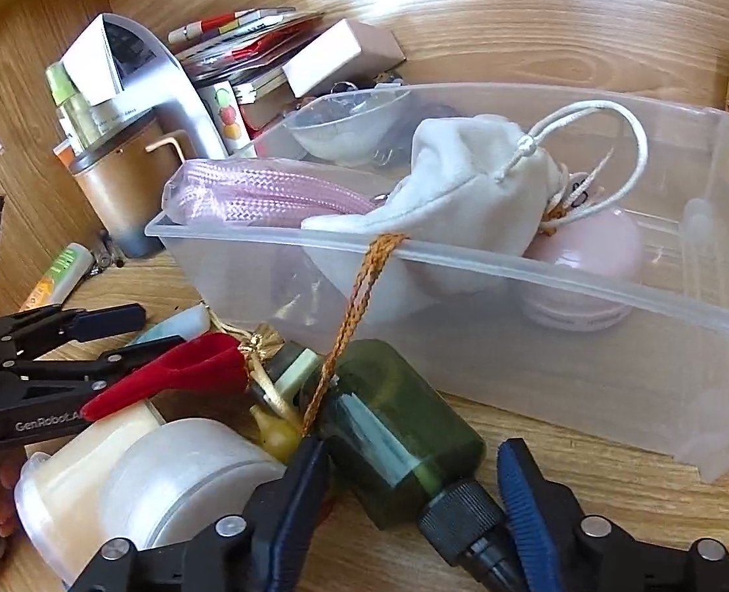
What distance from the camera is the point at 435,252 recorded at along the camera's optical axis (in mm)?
99

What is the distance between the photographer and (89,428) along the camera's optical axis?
114 millimetres

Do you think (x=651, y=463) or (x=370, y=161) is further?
(x=370, y=161)

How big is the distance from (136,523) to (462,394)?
0.398 ft

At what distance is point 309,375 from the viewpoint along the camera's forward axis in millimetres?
140

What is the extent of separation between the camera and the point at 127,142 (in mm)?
271

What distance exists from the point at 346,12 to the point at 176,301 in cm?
28.7

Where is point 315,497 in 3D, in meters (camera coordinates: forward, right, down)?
(0.093, -0.013, 0.050)

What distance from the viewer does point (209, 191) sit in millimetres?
157

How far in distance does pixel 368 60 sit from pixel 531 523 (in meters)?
0.316

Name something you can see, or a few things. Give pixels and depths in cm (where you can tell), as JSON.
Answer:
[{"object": "clear plastic bin", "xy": [614, 314]}, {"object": "white pouch", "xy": [456, 202], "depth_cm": 10.5}, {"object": "pink round case", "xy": [594, 261], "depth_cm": 13.4}, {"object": "dark green bottle", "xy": [404, 432], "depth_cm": 10.8}]

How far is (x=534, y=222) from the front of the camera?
0.393 ft

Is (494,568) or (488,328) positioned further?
(488,328)

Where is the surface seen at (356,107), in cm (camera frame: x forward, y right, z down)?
(26.2, -0.8, -13.1)

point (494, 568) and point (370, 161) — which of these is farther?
point (370, 161)

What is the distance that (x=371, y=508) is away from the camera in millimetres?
110

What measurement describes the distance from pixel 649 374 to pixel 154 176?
352 mm

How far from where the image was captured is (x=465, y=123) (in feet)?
0.378
